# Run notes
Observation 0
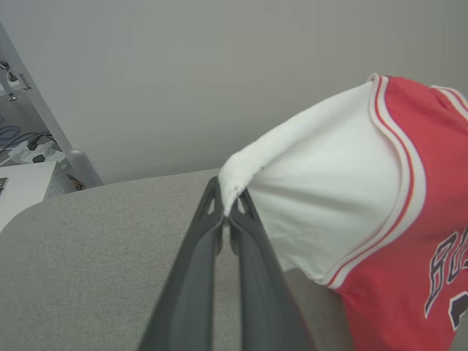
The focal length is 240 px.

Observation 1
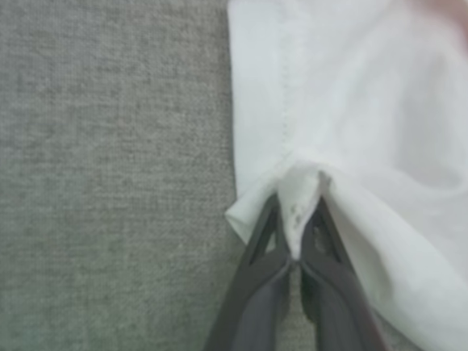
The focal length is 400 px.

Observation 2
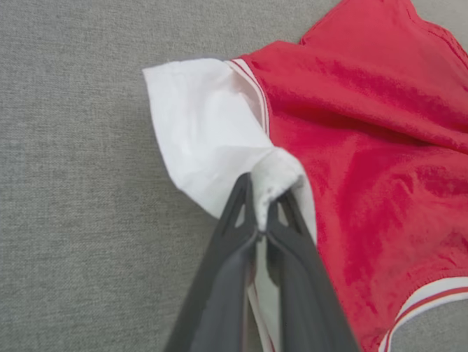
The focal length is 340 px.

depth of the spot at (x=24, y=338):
14 cm
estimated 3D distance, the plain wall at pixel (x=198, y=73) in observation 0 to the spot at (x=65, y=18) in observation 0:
25 cm
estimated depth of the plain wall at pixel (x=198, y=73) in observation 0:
49 cm
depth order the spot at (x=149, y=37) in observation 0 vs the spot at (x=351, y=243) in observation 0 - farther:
the spot at (x=149, y=37) in observation 0
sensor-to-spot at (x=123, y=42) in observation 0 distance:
42 cm
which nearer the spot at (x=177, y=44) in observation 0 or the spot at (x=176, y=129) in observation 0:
the spot at (x=177, y=44) in observation 0
